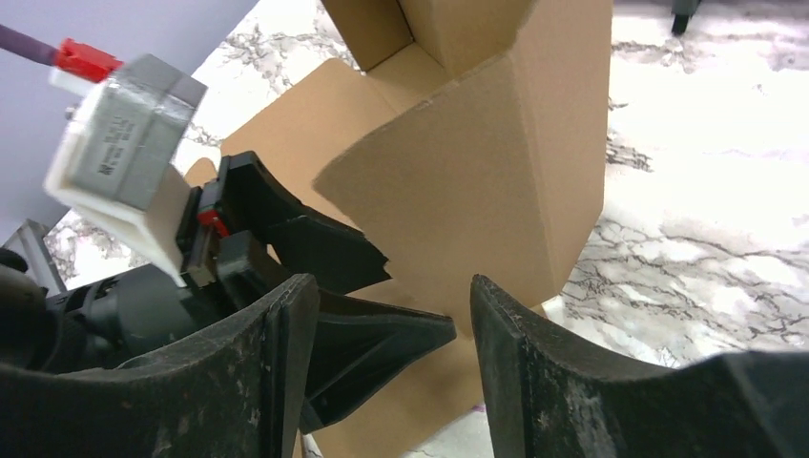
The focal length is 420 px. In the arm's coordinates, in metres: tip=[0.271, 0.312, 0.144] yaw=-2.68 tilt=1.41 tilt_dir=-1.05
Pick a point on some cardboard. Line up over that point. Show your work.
Cardboard: at (509, 61)
Where the gripper would land: (445, 333)
Gap right in the picture ~ 0.055 m
Gap up in the picture ~ 0.039 m
Picture right, in the arm's axes = (cos(yaw), sin(yaw)) = (cos(-2.68), sin(-2.68)) = (-0.895, -0.445)
Picture up, in the arm's axes = (-sin(yaw), cos(yaw)) = (0.445, -0.895)
Move = gap right * picture right + gap up * picture up = 0.055 * (-0.895, -0.445) + 0.039 * (0.445, -0.895) = (-0.032, -0.059) m
Goal = tip + move = (0.271, 0.312) + (-0.032, -0.059) = (0.239, 0.253) m
Distance to move = sqrt((-0.032)**2 + (-0.059)**2) = 0.067 m
Lined up before the move (within 0.02 m)? 0.067 >= 0.02, so no
